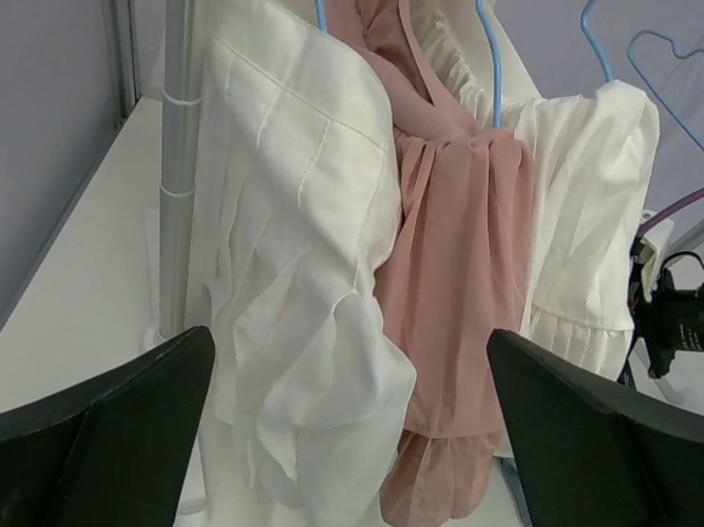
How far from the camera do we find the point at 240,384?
26.6cm

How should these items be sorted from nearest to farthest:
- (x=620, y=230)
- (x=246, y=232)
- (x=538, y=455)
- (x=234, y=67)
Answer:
(x=538, y=455) → (x=234, y=67) → (x=246, y=232) → (x=620, y=230)

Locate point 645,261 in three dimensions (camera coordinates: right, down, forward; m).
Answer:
(0.260, -0.002, 0.413)

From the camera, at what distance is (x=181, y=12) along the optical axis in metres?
0.25

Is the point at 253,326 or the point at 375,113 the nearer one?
the point at 375,113

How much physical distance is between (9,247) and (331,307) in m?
0.50

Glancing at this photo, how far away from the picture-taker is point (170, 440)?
113mm

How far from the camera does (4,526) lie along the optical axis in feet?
0.20

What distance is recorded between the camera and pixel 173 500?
11.4 cm

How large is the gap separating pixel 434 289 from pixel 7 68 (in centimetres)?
48.0

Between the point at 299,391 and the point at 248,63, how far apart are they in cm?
16.6

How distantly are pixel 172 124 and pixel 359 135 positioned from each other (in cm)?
13.7

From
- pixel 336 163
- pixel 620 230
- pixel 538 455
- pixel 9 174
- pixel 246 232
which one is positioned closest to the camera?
pixel 538 455

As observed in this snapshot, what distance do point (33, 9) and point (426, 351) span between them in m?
0.53

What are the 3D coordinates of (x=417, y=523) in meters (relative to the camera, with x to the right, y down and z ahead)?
(0.046, 0.183, 0.324)

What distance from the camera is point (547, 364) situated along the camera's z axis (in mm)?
106

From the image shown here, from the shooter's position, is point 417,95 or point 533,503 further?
point 417,95

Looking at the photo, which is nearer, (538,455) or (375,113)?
(538,455)

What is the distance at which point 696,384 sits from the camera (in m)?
0.73

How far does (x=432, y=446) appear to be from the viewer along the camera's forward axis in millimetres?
281

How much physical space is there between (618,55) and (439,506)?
0.64 m

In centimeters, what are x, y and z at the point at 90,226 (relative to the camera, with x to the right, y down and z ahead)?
(-31.9, -4.5, 58.1)

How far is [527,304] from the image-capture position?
11.44 inches
